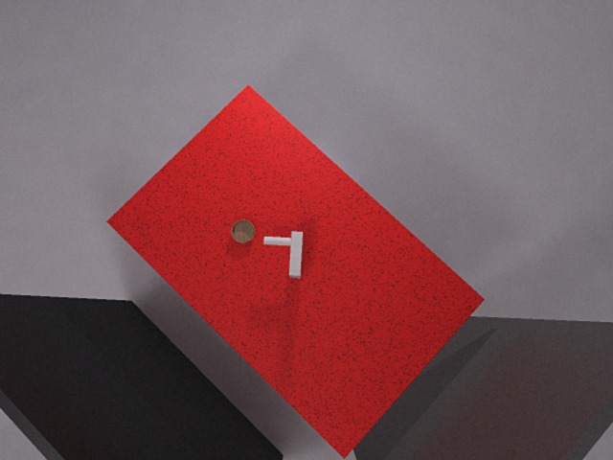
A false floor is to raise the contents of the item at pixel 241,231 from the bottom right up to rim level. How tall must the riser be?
14 mm

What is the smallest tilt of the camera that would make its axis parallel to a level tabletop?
81 deg

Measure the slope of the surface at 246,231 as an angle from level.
1 deg

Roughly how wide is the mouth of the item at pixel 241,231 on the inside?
56 mm

